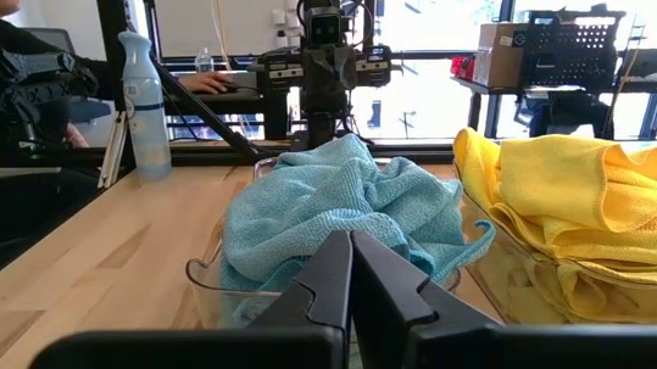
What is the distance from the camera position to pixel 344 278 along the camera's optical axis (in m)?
0.076

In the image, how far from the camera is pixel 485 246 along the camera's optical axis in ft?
0.885

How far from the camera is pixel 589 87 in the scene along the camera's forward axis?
8.109 feet

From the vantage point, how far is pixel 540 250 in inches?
11.92

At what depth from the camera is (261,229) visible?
267mm

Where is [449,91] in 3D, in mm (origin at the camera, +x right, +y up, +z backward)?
(1046, 807, -3473)

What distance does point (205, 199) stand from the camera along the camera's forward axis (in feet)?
2.009

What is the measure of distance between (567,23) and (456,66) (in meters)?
0.939

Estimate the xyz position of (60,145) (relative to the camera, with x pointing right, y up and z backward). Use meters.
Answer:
(-0.547, 0.079, -0.778)

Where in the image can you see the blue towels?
(333, 210)

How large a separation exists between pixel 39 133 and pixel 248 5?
2719 mm

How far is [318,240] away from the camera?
20.3 cm

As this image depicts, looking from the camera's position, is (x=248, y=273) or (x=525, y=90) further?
(x=525, y=90)

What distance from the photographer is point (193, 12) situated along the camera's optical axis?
124.89 inches

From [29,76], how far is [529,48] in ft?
8.185

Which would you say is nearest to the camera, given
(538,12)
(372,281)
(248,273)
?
(372,281)

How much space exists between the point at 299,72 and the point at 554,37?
235.5cm

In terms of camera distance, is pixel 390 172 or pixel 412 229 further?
pixel 390 172
